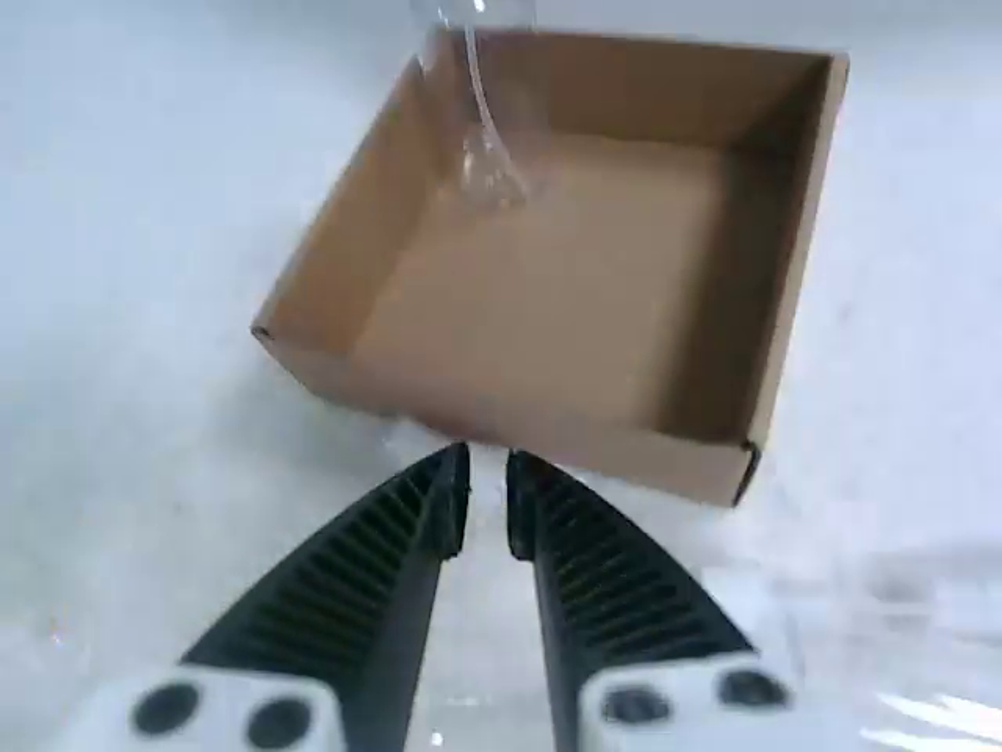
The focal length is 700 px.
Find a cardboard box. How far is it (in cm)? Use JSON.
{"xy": [600, 325], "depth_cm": 27.4}
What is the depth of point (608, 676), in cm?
7.8
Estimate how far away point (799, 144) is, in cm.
28.2
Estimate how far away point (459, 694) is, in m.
0.217
